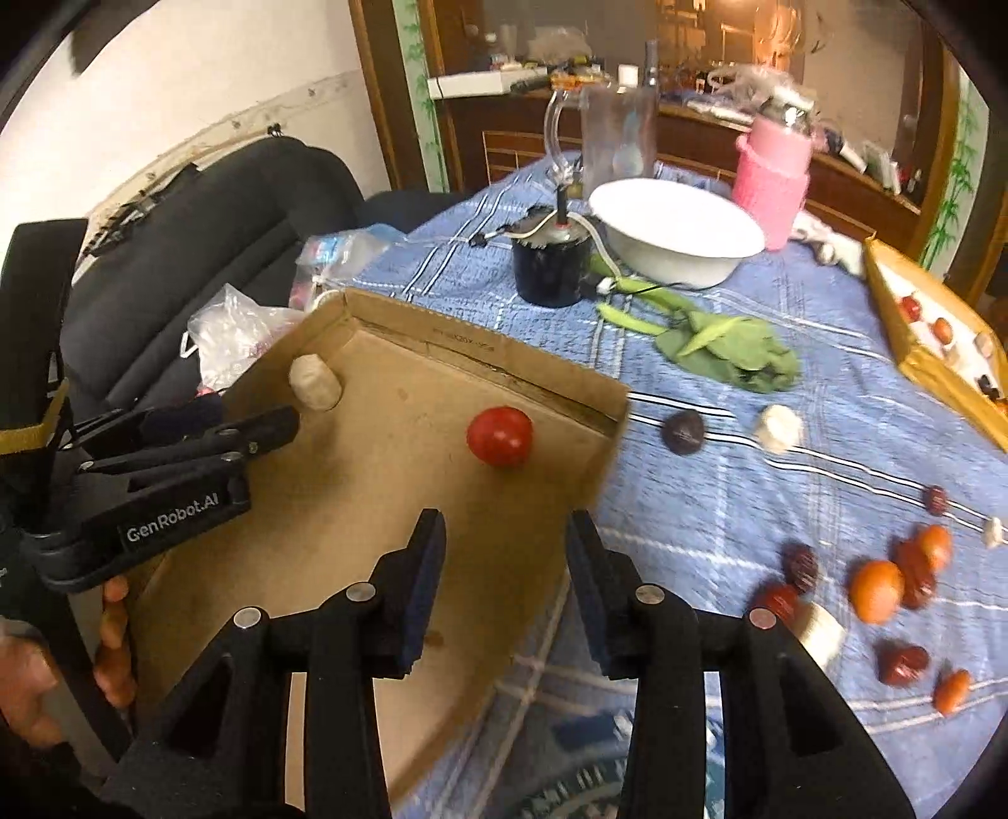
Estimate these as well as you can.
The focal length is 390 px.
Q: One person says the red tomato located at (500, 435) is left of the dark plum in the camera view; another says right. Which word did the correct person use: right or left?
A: Left
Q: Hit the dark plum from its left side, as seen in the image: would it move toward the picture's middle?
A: No
